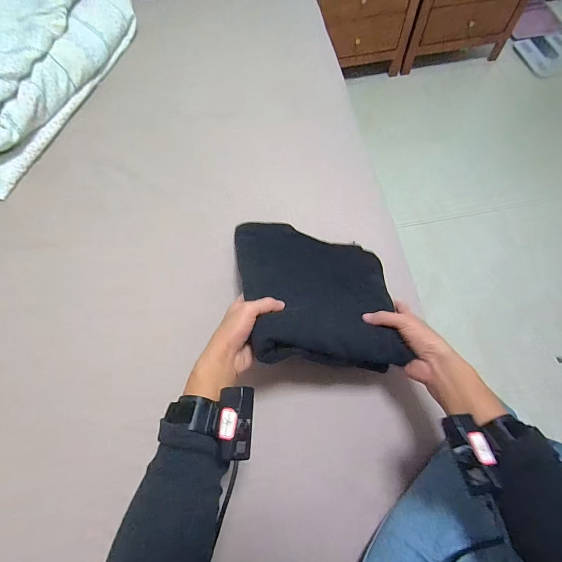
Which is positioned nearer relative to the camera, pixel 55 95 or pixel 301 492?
pixel 301 492

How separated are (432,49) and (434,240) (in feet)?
2.590

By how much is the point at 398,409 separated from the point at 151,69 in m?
0.872

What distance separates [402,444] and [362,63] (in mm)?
1416

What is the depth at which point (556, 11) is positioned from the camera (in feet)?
4.594

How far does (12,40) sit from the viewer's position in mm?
656

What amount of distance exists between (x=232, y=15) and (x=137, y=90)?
326 mm

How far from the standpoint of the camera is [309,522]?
46.3 cm

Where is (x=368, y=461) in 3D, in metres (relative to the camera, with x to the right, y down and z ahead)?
(0.125, 0.257, 0.486)

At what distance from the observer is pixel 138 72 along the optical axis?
0.779m

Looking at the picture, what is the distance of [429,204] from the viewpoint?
1.241m

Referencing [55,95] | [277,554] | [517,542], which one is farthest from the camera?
[55,95]

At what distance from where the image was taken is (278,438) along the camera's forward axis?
1.620 ft

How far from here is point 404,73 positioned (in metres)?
1.450

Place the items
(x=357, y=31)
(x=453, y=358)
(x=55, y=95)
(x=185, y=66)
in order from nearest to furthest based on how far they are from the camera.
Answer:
(x=453, y=358) → (x=55, y=95) → (x=185, y=66) → (x=357, y=31)

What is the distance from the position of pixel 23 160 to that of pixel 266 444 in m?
0.699

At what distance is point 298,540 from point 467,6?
1647 mm

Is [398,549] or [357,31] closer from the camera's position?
[398,549]

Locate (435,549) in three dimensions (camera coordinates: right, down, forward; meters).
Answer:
(0.177, 0.307, 0.390)

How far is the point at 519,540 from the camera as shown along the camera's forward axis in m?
0.308

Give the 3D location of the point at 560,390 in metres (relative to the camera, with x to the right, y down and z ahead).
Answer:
(0.865, 0.338, 1.055)

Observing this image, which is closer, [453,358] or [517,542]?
[517,542]

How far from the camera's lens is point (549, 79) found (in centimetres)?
135.9
